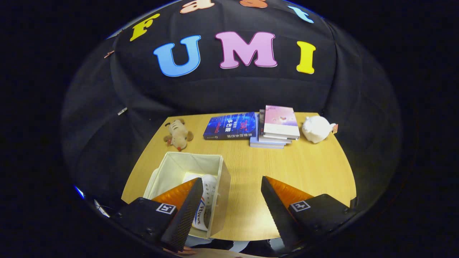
Query: If the robot picked up the white teapot, which horizontal direction would it need to carry it to reach the plush dog?
Result: left
Query: Could you work out how the blue book located at (230,125) must move to reach the plush dog located at (178,134), in terms of the camera's left/right, up/down and forward/back? Measure in inches.
Result: left 11.1, then down 2.1, then back 0.3
